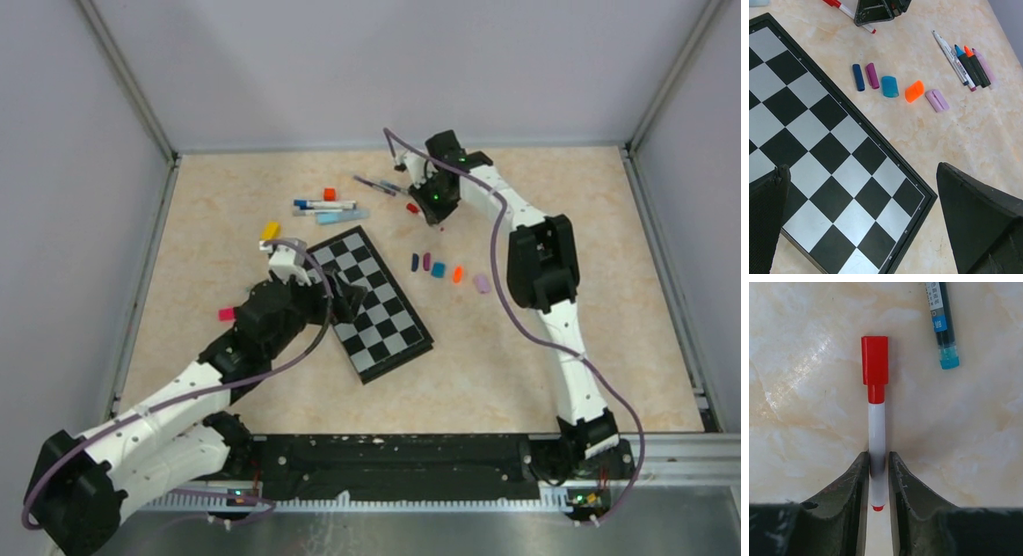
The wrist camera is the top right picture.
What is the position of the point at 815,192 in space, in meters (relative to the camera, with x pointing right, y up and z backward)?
(-0.073, -0.057, -0.249)

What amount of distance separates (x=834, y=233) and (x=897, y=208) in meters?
0.082

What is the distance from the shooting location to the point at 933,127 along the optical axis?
1.404 feet

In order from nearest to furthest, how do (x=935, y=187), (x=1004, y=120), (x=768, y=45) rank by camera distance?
1. (x=768, y=45)
2. (x=935, y=187)
3. (x=1004, y=120)

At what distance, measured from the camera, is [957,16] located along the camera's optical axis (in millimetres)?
602

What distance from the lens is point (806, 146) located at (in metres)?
0.259

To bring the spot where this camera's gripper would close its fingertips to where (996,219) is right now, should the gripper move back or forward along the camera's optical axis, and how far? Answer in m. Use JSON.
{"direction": "back", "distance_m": 0.062}

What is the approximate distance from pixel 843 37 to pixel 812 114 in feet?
0.582

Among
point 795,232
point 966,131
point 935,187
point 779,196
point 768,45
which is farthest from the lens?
point 966,131

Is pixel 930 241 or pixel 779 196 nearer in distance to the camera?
pixel 779 196

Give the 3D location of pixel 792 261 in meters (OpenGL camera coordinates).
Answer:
(-0.098, -0.131, -0.249)

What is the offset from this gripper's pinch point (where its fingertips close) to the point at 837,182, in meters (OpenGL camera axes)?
(-0.040, -0.031, -0.116)

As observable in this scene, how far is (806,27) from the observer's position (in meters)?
0.358

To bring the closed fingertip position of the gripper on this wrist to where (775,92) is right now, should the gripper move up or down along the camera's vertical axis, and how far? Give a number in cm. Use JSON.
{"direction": "up", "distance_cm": 6.8}

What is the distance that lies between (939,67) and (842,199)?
1.127 ft

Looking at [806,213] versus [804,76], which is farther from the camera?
[804,76]

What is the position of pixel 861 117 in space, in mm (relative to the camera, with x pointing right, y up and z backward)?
(-31, 24, -309)

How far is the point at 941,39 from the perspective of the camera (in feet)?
1.694

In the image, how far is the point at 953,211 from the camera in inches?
4.89

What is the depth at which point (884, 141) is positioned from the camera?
1.033 feet

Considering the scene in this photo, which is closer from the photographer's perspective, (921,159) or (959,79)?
(921,159)

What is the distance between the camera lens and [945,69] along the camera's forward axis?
0.503 meters

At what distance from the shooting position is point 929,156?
40.2 cm

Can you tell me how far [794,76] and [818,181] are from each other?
4.92 inches

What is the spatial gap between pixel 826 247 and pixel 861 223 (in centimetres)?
4.5

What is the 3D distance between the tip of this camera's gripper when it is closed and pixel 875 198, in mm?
143

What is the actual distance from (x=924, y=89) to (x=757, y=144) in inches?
11.90
